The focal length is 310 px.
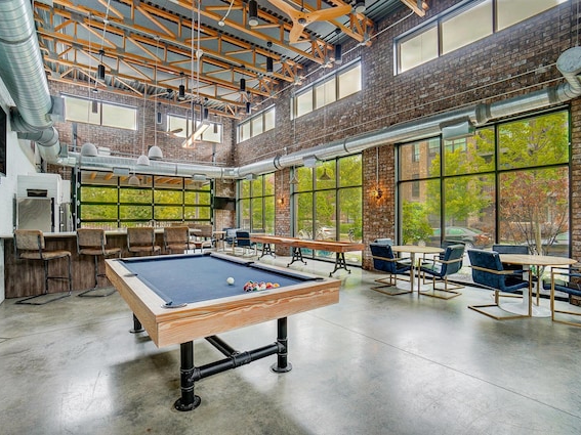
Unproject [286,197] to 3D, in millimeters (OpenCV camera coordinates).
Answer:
(-146, -714, 10774)

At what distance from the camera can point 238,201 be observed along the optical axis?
45.6 ft

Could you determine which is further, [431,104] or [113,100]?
[113,100]

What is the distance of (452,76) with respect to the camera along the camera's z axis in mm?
6199

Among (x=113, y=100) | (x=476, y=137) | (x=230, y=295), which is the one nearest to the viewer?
(x=230, y=295)

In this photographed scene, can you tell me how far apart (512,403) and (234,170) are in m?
11.0

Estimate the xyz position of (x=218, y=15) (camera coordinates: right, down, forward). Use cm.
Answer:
(-142, -400, 615)

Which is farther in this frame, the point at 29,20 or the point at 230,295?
the point at 29,20

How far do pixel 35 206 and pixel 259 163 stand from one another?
250 inches

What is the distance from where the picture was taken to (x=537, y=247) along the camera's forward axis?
5484 mm

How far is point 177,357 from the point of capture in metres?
2.97

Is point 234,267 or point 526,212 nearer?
point 234,267

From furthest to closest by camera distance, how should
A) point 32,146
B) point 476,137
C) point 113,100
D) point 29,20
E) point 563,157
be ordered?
1. point 113,100
2. point 32,146
3. point 476,137
4. point 563,157
5. point 29,20

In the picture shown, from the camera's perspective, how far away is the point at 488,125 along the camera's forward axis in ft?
19.5

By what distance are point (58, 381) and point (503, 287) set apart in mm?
5027

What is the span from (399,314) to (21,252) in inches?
238

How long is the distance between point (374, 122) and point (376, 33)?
218cm

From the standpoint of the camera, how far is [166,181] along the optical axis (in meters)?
12.7

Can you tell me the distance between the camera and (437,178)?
6.75 meters

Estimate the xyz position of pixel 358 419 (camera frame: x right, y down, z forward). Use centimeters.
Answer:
(46, 137, 210)

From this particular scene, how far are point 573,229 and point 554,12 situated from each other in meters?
3.48

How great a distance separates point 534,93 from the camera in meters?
4.80

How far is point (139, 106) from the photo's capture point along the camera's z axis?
38.9ft
